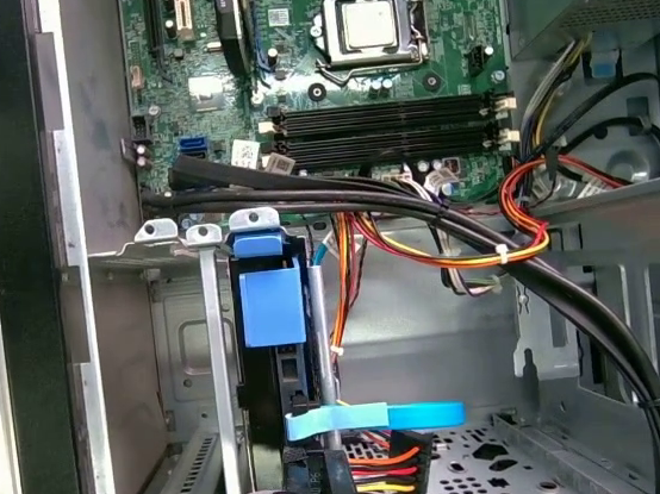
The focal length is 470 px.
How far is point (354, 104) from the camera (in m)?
0.304
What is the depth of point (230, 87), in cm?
30.2
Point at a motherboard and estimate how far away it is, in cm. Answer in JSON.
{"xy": [336, 83], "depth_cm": 30.3}
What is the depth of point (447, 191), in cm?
29.8
